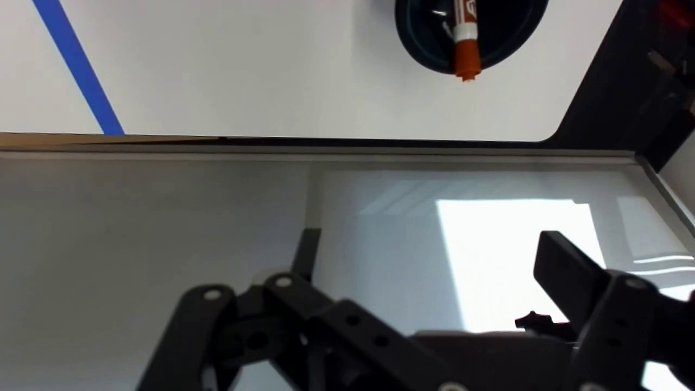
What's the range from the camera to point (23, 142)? The depth is 1.362 m.
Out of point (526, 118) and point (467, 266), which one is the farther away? Point (467, 266), it's more distant.
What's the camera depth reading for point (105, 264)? It's 1.065 m away.
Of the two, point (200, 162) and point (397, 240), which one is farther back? Point (200, 162) is further away.
